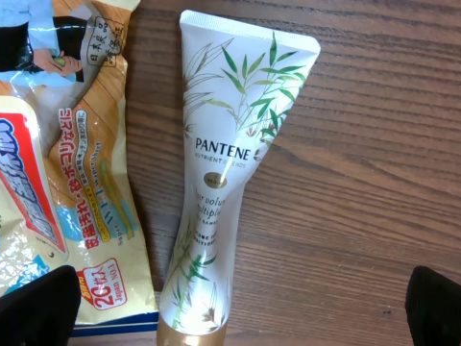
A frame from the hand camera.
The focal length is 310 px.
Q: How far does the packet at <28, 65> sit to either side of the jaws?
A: Probably 9.4 cm to the left.
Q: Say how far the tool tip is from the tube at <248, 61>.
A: About 11.5 cm from the tube at <248, 61>.
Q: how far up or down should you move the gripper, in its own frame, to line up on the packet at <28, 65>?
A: Move the gripper 5.5 cm up.
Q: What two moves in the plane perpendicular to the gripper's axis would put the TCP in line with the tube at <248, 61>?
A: Move the gripper 0.6 cm to the right and 5.3 cm up.
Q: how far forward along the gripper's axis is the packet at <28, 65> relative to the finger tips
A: 7.6 cm more.
